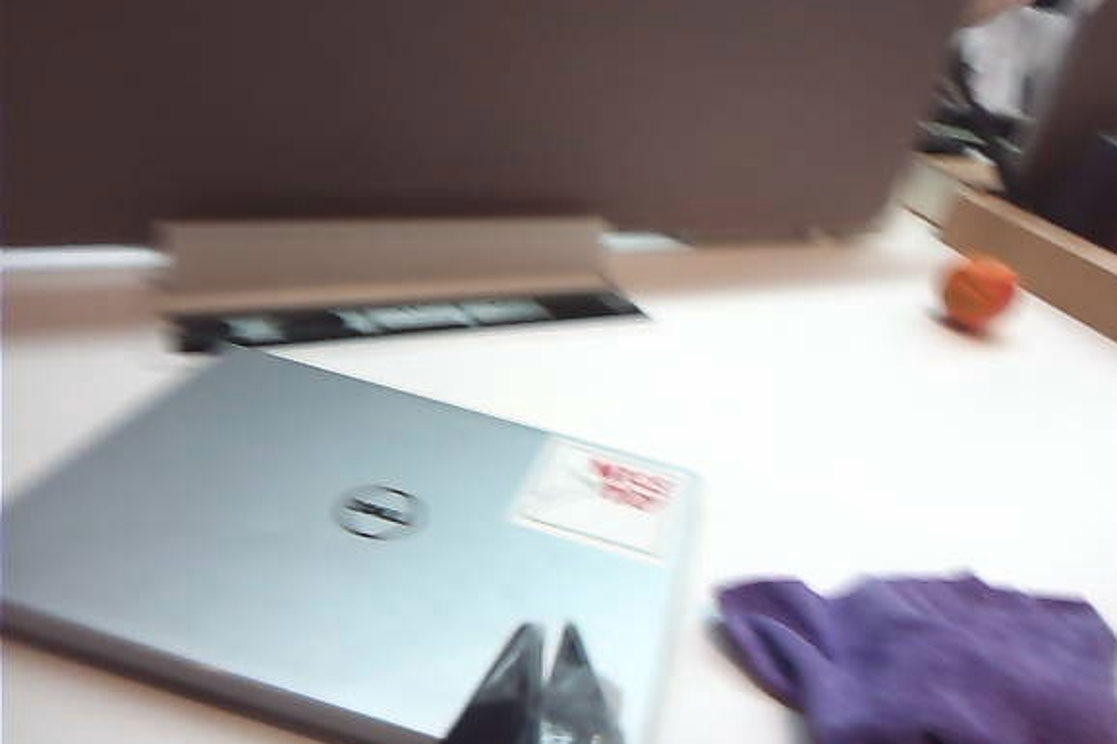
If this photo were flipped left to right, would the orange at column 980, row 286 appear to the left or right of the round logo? left
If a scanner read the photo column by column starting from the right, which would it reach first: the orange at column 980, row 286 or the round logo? the orange
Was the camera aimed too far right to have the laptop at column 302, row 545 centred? yes
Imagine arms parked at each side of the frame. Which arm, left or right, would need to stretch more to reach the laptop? right
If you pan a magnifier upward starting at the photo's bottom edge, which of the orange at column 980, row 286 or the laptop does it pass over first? the laptop
